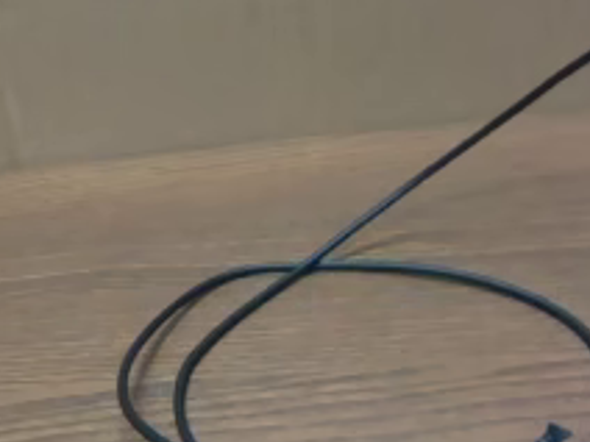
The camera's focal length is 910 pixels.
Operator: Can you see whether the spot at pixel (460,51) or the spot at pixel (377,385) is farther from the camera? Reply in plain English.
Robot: It's the spot at pixel (460,51).
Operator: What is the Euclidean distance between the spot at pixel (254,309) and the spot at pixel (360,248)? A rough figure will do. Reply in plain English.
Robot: It comes to 0.08m.
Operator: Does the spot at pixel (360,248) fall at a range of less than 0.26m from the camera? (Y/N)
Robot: N
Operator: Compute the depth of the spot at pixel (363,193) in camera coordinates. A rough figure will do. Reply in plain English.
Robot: It's about 0.56m away.
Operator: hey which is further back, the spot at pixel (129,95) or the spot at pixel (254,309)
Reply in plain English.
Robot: That's the spot at pixel (129,95).
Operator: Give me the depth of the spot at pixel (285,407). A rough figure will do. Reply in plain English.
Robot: The spot at pixel (285,407) sits about 0.40m away.
